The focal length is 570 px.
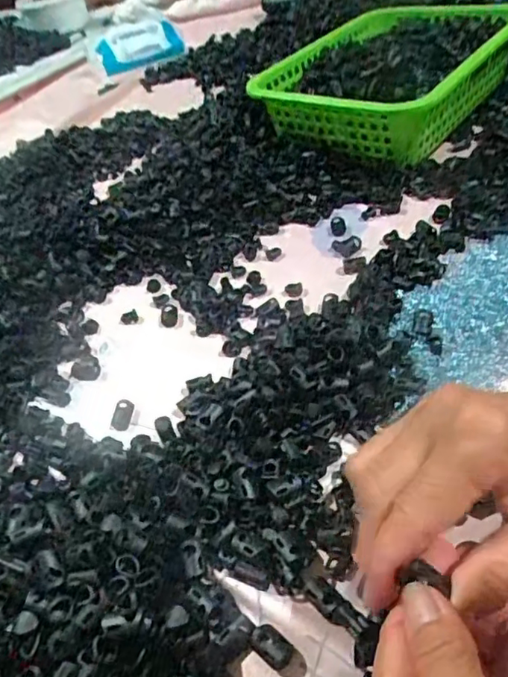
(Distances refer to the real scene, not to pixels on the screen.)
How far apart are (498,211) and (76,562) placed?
1.402ft

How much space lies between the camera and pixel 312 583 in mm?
280

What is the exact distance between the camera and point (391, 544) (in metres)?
0.21

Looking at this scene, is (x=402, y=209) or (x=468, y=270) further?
(x=402, y=209)

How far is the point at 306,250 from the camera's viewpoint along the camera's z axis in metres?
0.52

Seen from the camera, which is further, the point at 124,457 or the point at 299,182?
the point at 299,182

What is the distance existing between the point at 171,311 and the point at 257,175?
0.625 ft

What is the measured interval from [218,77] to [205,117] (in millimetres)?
258

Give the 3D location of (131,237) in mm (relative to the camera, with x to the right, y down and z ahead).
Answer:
(-112, -92, 561)

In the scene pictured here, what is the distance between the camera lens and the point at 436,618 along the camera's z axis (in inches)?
7.67

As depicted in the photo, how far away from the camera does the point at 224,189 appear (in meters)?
0.58

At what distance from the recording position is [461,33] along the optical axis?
612mm

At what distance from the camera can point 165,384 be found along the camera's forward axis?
1.415ft

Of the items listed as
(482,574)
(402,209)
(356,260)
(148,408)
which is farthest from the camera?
(402,209)

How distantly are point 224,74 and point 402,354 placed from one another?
667 mm

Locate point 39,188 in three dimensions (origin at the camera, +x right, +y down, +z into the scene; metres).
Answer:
(-0.242, -0.169, 0.702)

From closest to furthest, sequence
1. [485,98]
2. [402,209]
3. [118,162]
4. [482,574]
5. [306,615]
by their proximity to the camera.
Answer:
1. [482,574]
2. [306,615]
3. [402,209]
4. [485,98]
5. [118,162]

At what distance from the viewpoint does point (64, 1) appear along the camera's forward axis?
135.7cm

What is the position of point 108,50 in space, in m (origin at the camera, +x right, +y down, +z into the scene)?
(-0.227, -0.454, 0.987)

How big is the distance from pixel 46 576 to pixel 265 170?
0.44 metres

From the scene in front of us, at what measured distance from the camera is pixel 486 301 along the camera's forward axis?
1.308ft

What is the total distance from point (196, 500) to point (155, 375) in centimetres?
14.3

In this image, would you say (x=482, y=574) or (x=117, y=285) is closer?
(x=482, y=574)
